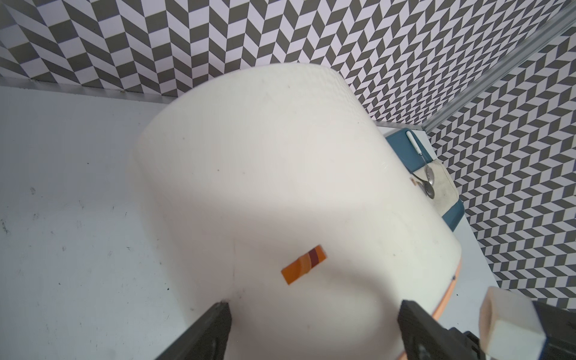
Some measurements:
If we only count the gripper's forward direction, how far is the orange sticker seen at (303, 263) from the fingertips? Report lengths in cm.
1.0 cm.
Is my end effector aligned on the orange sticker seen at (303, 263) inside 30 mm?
Yes.
